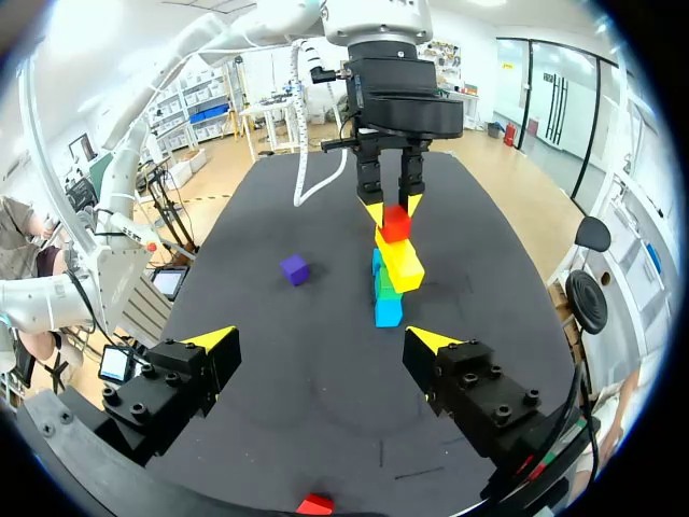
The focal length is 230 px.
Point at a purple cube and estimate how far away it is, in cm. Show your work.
Location: (295, 268)
Endpoints: (289, 257), (303, 281)
Span in pixels = √((303 - 289)² + (281 - 257)²) = 28 px
True span ≈ 4.2 cm
Distance from the camera = focal length × true span / span in pixels = 230 × 4.2 / 28 = 34.5 cm
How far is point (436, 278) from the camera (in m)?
0.33
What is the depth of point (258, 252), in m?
0.40
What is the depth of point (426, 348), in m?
0.08
